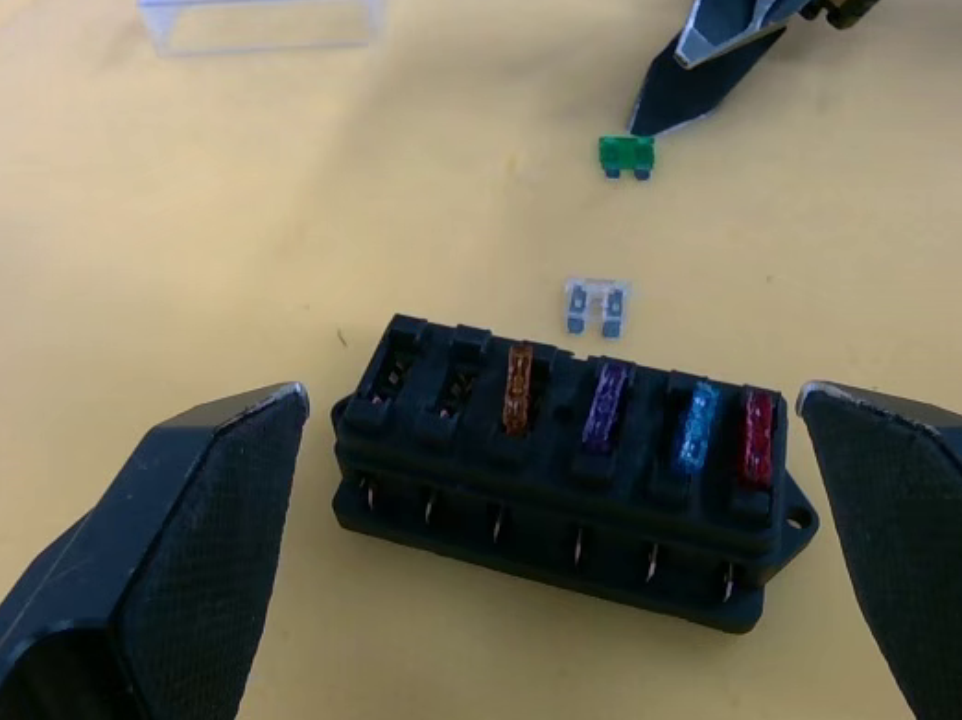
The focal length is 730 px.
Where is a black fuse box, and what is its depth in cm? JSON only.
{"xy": [537, 503], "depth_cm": 13.9}
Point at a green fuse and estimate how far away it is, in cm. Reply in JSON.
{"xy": [620, 153], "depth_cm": 22.4}
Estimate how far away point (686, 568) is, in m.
0.141
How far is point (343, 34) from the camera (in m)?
0.276
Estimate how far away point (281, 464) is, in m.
0.093
